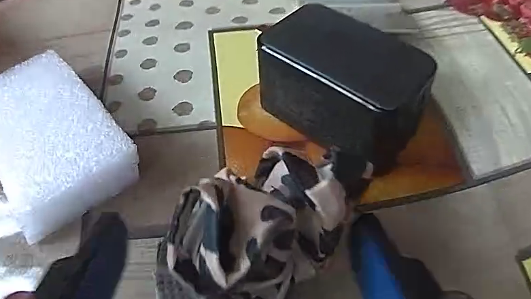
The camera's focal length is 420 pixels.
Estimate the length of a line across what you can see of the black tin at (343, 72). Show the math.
True span ~ 5.2 cm
Opposite edges: (305, 137), (371, 26)
Apparent span = sqrt((371 - 305)**2 + (137 - 26)**2) = 129 px
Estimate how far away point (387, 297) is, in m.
0.08
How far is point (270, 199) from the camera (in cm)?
9.5
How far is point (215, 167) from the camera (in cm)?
16.4
